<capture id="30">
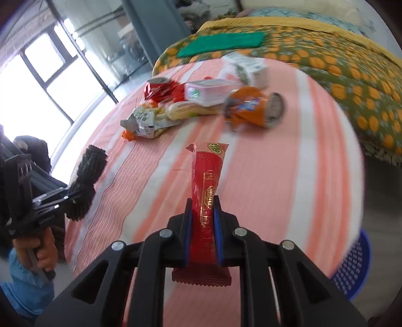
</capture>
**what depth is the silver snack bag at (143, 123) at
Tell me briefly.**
Its depth is about 22.5 centimetres.

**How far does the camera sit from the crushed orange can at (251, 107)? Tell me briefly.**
Estimated at 17.9 centimetres.

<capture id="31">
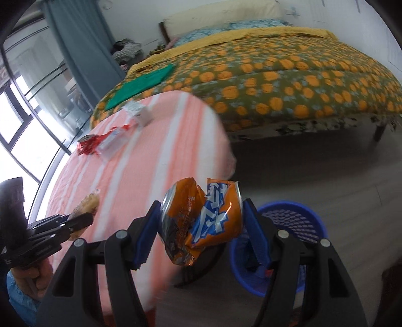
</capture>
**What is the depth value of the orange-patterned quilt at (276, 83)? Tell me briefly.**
Roughly 39.3 centimetres.

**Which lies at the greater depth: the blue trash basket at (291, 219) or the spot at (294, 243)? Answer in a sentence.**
The blue trash basket at (291, 219) is the more distant one.

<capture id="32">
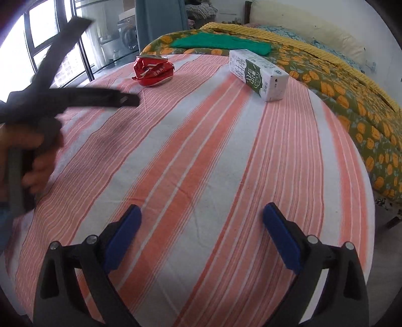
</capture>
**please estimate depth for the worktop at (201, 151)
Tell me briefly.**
Roughly 14.4 centimetres from the viewpoint.

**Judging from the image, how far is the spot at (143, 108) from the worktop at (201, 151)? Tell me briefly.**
Just about 11.5 centimetres.

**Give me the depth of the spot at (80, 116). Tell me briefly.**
About 20.3 centimetres from the camera.

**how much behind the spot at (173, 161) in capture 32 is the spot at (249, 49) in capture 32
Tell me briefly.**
22.0 centimetres.

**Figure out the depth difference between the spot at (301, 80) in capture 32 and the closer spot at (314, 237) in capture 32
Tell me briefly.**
22.8 centimetres farther.

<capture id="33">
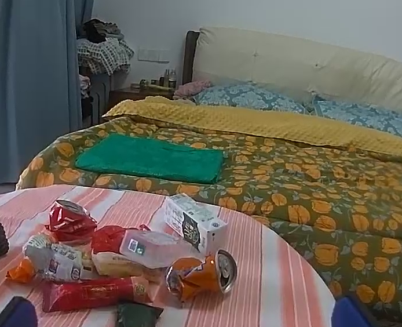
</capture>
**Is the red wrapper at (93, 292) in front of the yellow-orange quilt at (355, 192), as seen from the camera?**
yes

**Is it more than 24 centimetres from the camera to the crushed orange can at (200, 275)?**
yes

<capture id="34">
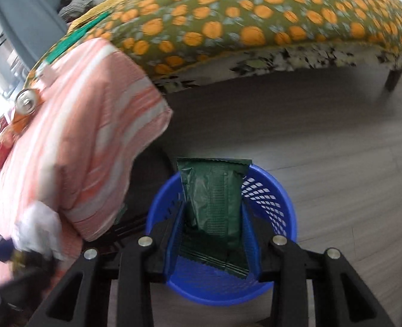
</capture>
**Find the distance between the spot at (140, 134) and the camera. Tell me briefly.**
The camera is 41.2 centimetres from the spot at (140, 134).

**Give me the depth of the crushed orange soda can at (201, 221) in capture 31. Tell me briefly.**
Looks like 11.1 centimetres.

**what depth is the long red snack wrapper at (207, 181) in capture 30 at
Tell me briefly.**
Its depth is about 11.2 centimetres.

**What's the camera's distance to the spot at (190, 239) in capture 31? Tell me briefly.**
The depth is 10.7 centimetres.

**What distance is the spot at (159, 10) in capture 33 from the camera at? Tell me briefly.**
Maybe 260.3 centimetres.

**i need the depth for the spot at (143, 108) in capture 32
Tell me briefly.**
About 19.4 centimetres from the camera.

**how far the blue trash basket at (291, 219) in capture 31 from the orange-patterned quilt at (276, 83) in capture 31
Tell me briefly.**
I'd say 42.4 centimetres.

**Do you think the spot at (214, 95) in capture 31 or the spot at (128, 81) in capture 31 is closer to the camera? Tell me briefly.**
Looks like the spot at (214, 95) in capture 31.

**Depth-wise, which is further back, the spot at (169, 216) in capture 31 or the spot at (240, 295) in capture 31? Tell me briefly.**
My answer is the spot at (240, 295) in capture 31.

